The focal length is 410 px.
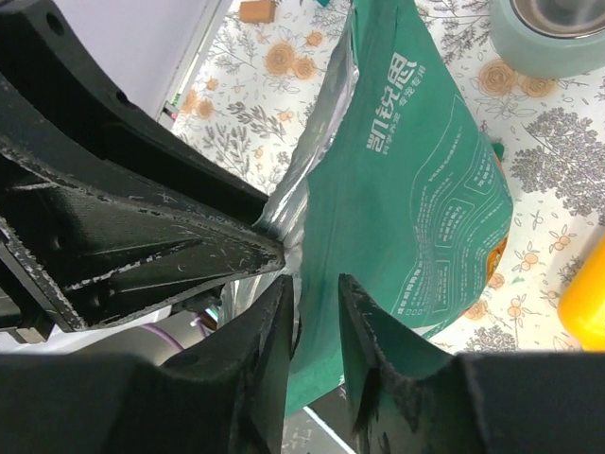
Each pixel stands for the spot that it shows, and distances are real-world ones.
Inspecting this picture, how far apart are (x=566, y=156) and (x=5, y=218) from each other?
46.4 cm

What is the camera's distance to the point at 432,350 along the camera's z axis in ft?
0.249

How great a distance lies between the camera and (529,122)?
1.384 ft

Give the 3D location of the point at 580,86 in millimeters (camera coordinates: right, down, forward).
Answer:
(281, -142, 399)

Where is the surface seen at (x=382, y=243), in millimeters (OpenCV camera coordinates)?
(35, 7, 180)

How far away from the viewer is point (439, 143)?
0.194m

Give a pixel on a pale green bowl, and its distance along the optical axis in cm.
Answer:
(594, 28), 35.7 cm

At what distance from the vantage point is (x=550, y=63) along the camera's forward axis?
0.389 meters

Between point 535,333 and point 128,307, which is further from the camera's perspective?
point 535,333

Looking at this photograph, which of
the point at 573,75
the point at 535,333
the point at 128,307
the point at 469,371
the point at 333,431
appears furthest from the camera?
the point at 333,431

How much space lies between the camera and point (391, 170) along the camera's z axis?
0.573ft

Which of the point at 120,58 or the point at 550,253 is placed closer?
the point at 550,253

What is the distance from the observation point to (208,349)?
81mm

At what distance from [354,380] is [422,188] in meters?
0.123

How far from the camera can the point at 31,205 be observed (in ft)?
0.425

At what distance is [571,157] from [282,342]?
16.55 inches

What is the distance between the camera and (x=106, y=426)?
0.031 metres

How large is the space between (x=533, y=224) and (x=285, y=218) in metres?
0.373
